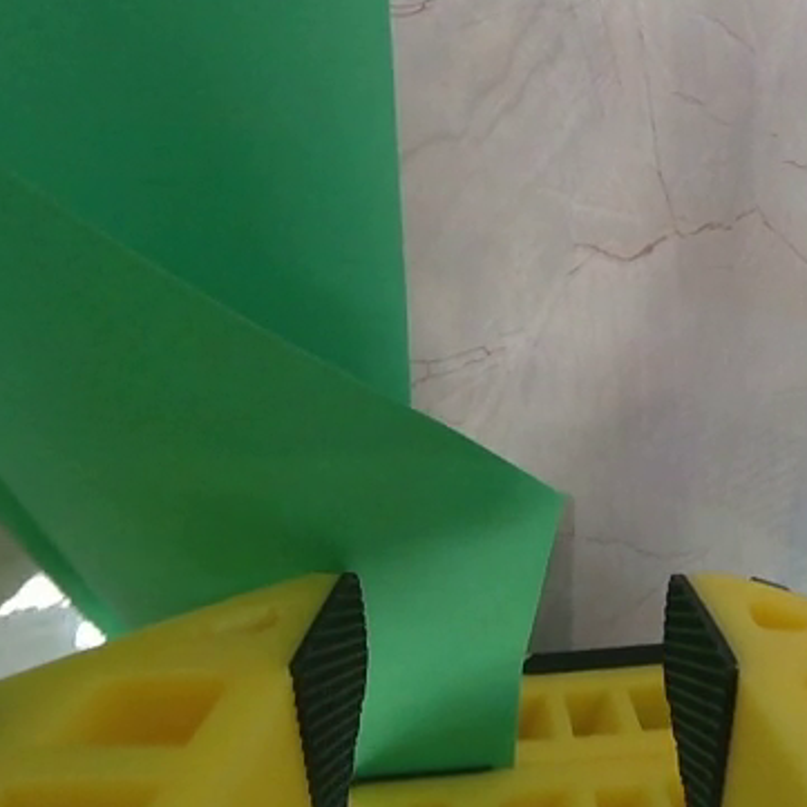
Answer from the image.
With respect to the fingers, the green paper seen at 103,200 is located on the left.
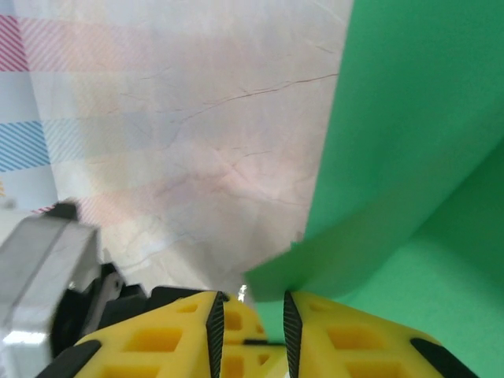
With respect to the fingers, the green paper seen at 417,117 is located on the right.
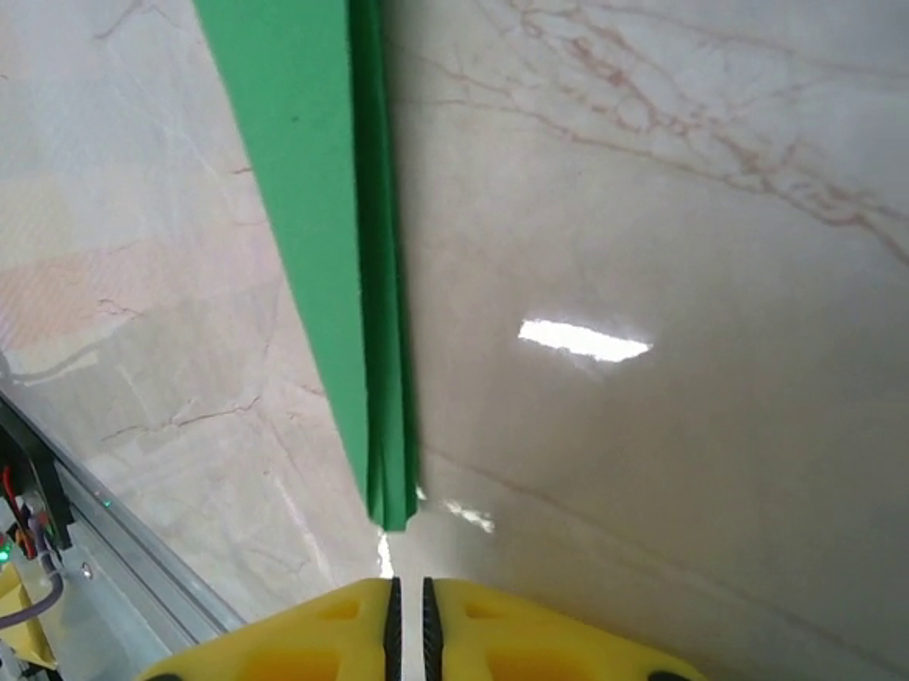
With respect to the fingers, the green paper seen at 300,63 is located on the left.
